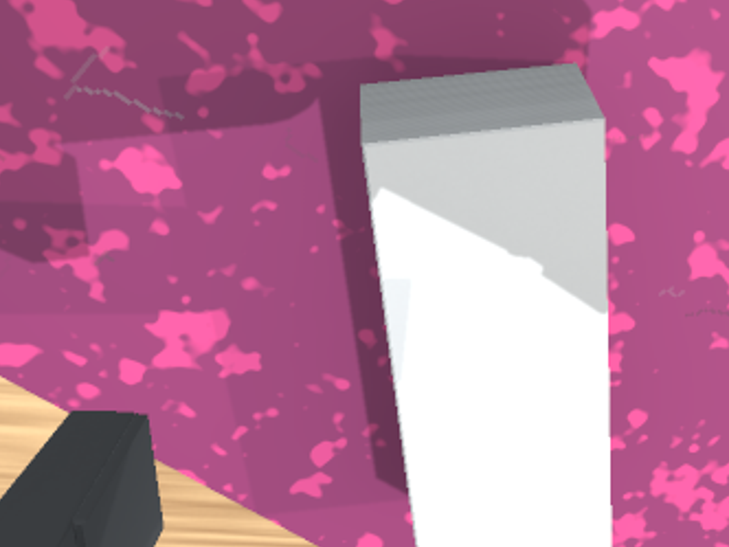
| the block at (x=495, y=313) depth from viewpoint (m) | 0.169 |
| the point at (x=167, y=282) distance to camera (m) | 0.191 |
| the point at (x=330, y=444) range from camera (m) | 0.211 |
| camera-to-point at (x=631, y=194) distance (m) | 0.184 |
